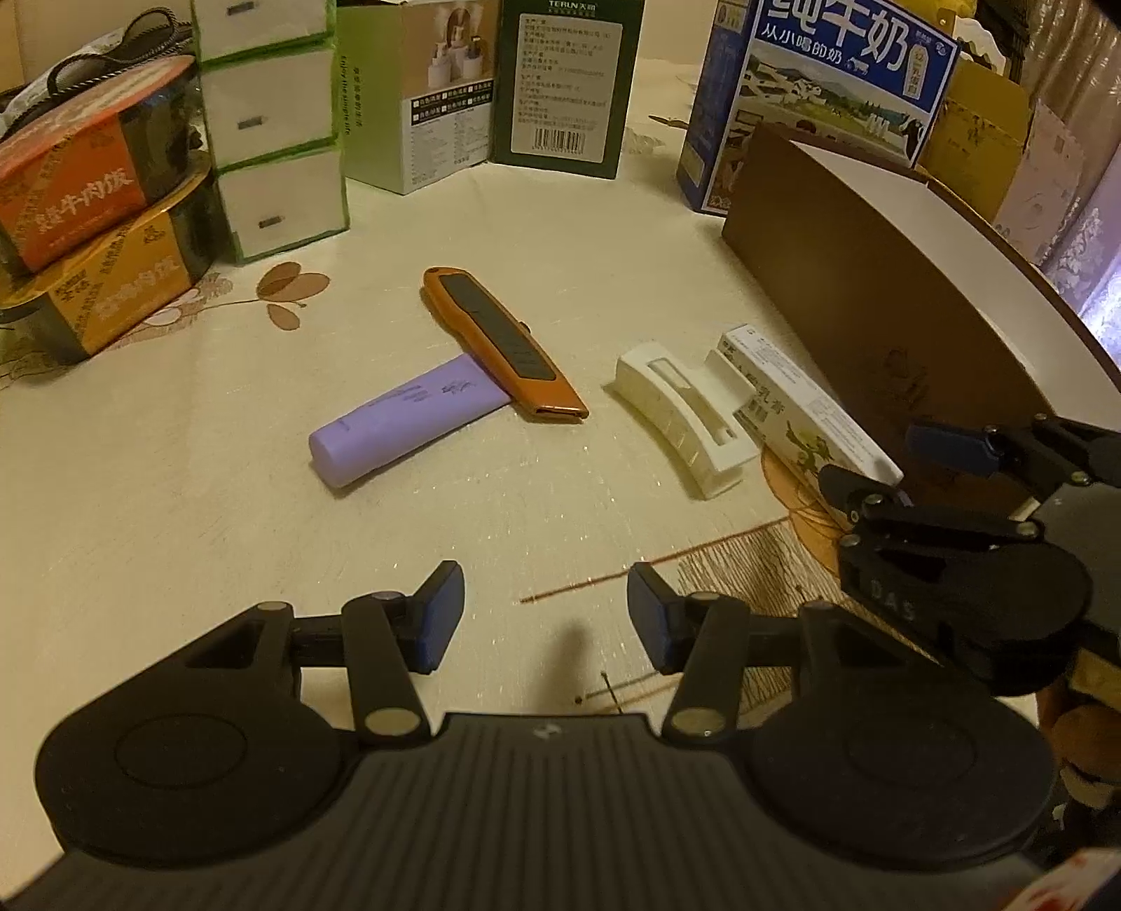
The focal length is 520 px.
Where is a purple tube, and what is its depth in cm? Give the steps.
Location: (449, 396)
Edges: (391, 390), (419, 446)
Apparent size = sqrt((419 - 391)^2 + (446 - 390)^2) = 63 px
Physical size ≈ 3.1 cm
Depth = focal length * physical size / apparent size = 520 * 3.1 / 63 = 25.6 cm
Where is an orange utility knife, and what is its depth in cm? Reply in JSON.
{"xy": [504, 346], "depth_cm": 28.2}
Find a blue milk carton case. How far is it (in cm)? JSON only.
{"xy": [846, 71], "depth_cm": 31.7}
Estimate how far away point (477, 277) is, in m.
0.349
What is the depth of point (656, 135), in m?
0.602
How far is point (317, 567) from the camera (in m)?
0.210
